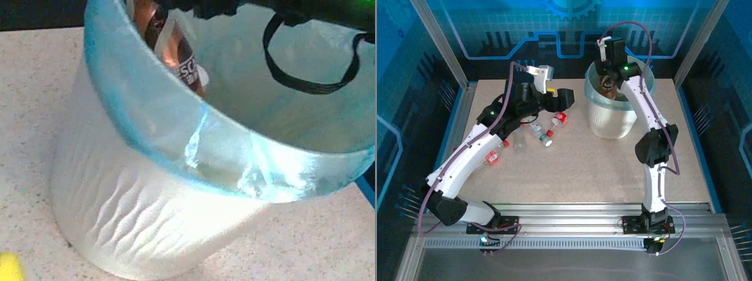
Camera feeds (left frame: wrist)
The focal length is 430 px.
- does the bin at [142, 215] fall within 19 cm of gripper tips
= no
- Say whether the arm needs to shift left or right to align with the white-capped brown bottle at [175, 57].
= left
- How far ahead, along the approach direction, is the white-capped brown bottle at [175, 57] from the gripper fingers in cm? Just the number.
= 28.0
